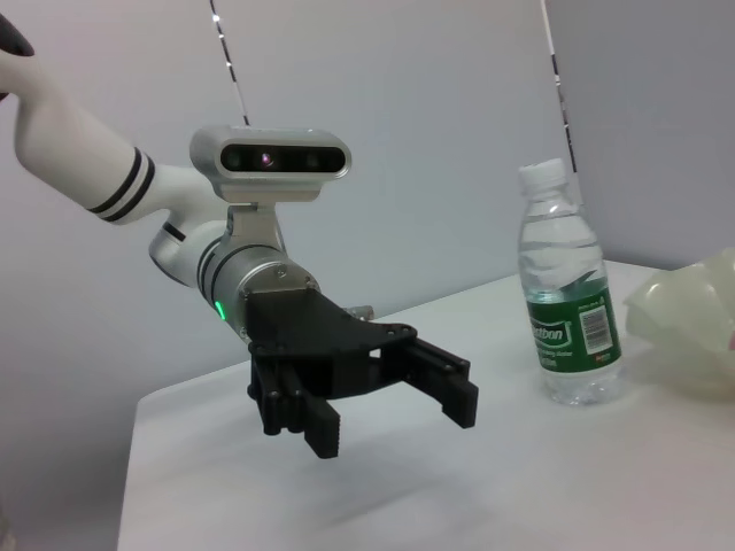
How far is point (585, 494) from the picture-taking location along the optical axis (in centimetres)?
40.2

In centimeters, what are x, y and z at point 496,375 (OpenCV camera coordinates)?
(10.6, 8.6, 60.8)

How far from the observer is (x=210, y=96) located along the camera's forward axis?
80.9 centimetres

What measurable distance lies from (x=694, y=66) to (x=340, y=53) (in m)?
0.389

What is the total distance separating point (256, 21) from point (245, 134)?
475 mm

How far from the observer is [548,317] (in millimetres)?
497

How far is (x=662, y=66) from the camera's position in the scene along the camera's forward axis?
0.714 metres

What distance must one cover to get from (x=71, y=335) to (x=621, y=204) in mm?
670

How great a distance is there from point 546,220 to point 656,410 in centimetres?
14.9

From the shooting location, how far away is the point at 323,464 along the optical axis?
0.522 meters

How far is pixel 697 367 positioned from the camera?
47.0cm

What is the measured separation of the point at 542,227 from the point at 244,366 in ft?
1.495

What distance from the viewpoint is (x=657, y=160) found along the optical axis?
0.768 meters

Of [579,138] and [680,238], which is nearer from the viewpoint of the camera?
[680,238]

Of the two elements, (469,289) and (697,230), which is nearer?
(697,230)

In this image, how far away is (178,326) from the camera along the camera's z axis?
836mm

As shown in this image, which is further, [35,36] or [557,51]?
[557,51]

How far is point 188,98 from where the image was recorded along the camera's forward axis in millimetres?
803

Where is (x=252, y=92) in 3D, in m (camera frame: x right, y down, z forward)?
(-0.145, -0.217, 0.819)

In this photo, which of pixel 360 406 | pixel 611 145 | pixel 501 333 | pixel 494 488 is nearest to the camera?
pixel 494 488

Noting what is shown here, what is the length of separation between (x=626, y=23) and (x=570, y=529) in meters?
0.573

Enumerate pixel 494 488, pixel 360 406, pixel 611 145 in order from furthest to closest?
1. pixel 611 145
2. pixel 360 406
3. pixel 494 488

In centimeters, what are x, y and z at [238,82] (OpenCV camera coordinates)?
(-16.0, -22.7, 81.4)
